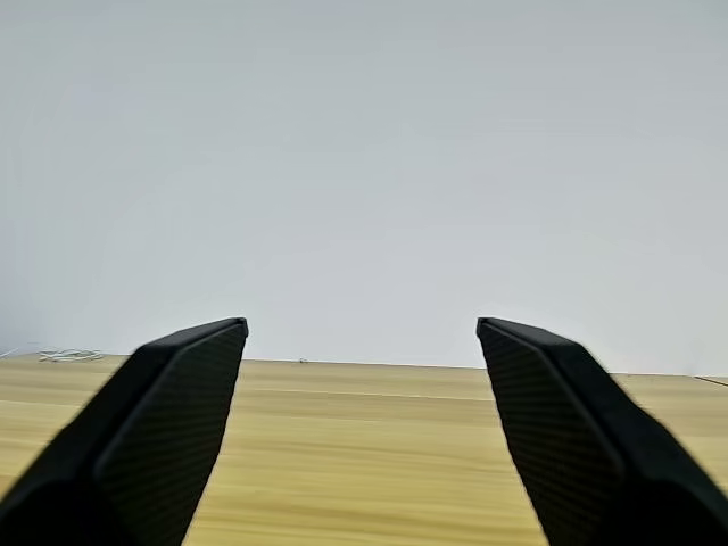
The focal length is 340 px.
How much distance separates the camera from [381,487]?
31.7 cm

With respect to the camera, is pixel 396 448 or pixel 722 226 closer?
pixel 396 448

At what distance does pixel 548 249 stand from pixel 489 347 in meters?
0.74

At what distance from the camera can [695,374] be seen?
728mm

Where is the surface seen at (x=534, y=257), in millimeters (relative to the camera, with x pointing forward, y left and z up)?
(743, -368, 81)

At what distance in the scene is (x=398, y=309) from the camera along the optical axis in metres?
0.79

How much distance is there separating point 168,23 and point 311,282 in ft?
2.17

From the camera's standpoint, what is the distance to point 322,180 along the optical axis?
2.531 feet

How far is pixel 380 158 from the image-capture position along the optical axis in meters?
0.75

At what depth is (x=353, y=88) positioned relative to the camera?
744mm

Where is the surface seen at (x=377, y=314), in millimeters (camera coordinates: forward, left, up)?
(791, -33, -45)

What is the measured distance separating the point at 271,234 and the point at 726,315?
991mm

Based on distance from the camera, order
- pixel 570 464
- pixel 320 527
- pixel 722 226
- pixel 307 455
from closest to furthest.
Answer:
pixel 570 464
pixel 320 527
pixel 307 455
pixel 722 226

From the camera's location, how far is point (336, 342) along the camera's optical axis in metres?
0.81

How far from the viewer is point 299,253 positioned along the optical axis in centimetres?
79.4

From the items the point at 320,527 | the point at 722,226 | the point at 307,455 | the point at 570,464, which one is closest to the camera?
the point at 570,464

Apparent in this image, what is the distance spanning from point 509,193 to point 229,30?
27.84 inches

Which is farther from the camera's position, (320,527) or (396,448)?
(396,448)

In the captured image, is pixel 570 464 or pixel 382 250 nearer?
pixel 570 464

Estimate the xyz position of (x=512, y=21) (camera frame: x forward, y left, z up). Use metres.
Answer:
(0.702, -0.305, 0.559)

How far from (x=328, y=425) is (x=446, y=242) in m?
0.48

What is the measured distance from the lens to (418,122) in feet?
2.42

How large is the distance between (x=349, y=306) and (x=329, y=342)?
100mm
